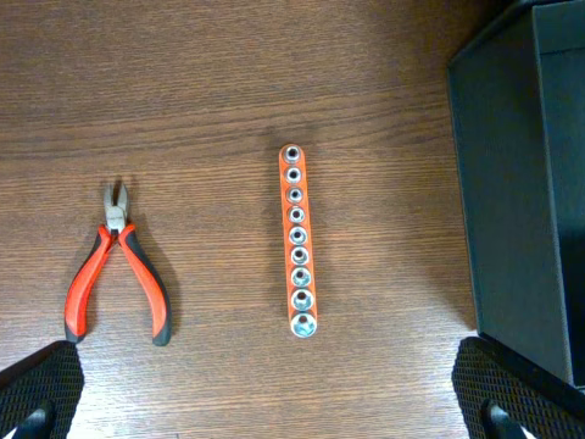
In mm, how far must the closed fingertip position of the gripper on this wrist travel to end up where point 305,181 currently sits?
165

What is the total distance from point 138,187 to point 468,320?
0.24 m

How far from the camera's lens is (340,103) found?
0.854 ft

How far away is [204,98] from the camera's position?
0.847 feet

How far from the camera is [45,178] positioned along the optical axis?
25.8 cm

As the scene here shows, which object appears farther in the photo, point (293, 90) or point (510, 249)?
point (293, 90)

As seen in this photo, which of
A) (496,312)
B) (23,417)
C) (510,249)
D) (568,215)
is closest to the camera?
(23,417)

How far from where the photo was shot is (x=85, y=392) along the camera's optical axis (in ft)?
0.87

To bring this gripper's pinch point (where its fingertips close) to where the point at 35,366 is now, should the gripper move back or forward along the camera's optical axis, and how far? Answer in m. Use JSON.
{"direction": "back", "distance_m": 0.019}

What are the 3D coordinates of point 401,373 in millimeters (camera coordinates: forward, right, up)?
(270, 73, -104)

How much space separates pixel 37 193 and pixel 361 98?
0.23 meters

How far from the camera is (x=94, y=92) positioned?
25.6 centimetres

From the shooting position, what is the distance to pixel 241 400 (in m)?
0.27

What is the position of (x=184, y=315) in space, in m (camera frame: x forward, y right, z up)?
(0.265, -0.073, -0.065)

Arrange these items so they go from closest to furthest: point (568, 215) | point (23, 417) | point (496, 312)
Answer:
point (23, 417), point (496, 312), point (568, 215)

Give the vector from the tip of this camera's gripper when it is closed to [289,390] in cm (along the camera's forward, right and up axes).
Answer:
(17.4, 0.4, -8.3)

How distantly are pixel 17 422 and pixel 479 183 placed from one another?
0.811 feet

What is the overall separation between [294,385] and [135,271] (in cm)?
13.1

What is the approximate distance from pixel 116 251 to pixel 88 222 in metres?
0.03

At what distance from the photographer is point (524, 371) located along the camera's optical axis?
0.08m

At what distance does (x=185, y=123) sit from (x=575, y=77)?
0.25 m

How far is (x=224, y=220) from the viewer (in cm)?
26.2

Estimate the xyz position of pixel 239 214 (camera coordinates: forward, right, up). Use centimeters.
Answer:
(26.2, -3.6, 0.4)

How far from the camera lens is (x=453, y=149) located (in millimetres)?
264

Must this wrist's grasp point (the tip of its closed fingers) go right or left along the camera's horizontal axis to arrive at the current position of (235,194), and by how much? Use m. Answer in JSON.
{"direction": "left", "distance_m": 0.032}

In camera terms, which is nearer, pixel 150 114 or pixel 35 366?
pixel 35 366
